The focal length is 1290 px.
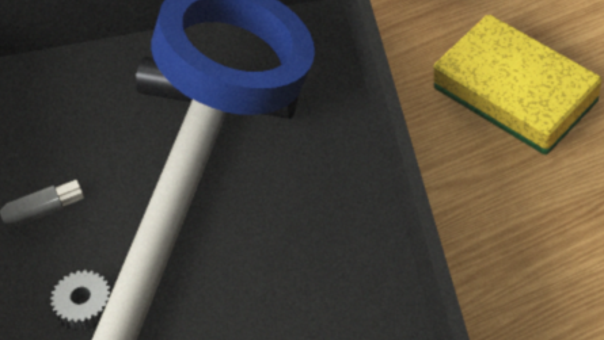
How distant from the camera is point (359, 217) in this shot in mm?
845

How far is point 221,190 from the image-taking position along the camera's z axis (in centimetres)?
86.7

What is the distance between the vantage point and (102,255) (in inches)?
33.20

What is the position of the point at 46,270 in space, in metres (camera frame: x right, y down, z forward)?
(-0.164, 0.065, 0.840)

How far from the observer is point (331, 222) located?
844mm

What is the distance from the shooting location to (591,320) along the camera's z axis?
0.789 metres

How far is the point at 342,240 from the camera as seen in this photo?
83.5 cm

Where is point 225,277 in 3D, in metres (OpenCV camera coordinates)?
(-0.048, 0.068, 0.826)

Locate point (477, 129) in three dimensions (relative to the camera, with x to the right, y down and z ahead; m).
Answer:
(0.120, -0.028, 0.885)

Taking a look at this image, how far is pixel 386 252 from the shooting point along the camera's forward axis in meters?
0.827

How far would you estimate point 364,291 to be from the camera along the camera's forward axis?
2.660 feet

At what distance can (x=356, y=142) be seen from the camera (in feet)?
2.895
